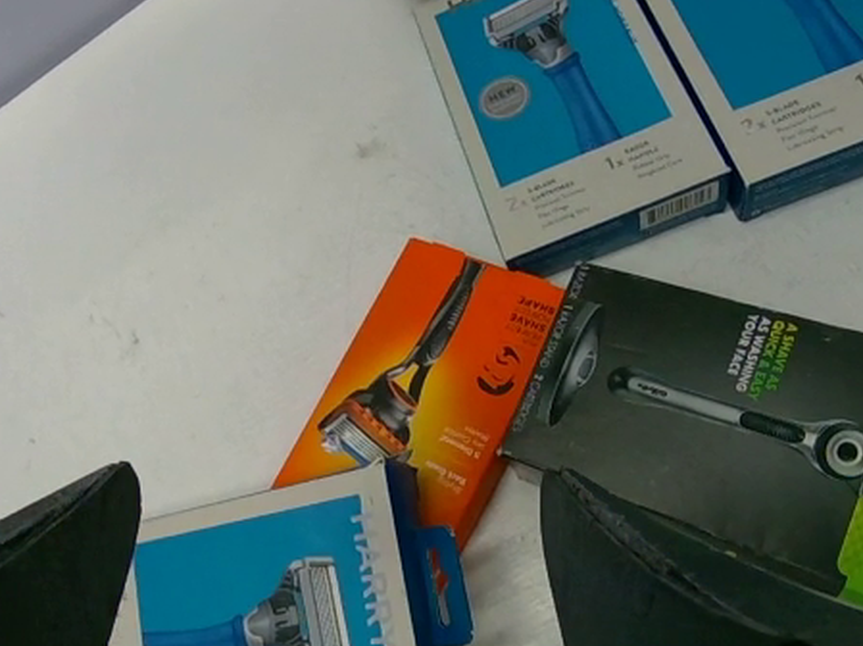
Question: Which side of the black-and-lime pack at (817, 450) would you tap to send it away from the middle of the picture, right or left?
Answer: left

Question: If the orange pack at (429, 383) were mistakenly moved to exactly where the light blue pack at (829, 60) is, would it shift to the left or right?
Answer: right

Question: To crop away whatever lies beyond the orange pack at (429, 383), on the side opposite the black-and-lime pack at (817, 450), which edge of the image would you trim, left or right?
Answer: left

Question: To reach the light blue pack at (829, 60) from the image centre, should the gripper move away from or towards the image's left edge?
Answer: away from

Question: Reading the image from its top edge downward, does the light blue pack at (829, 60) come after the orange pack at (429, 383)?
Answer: no

